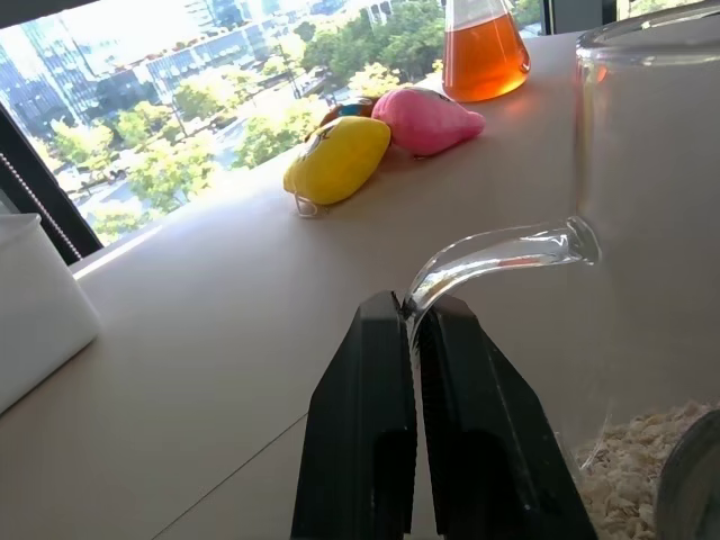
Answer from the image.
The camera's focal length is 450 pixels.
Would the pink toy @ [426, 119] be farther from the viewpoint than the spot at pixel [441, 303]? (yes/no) Yes.
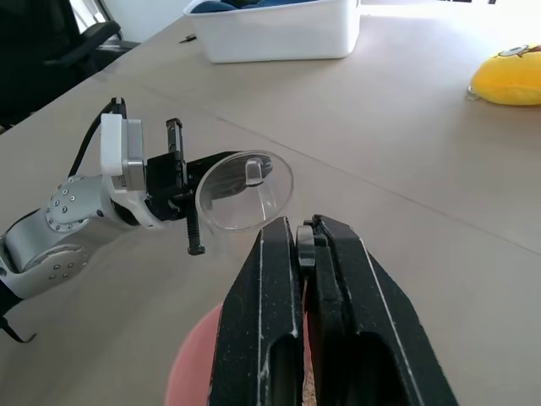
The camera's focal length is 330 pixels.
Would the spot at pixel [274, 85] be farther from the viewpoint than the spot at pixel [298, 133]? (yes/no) Yes.
